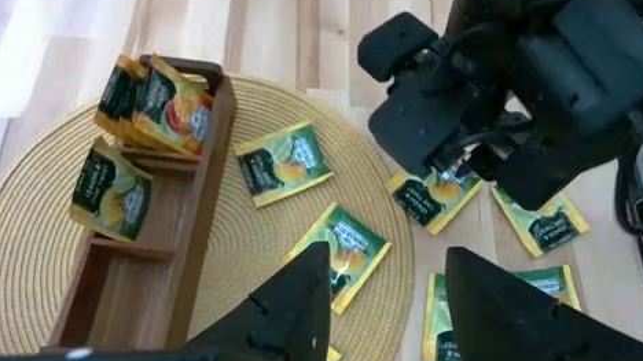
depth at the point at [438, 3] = 502 millimetres.
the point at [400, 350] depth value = 357 millimetres.
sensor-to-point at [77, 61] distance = 462 millimetres.
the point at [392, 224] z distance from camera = 397 millimetres.
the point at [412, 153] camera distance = 276 millimetres.
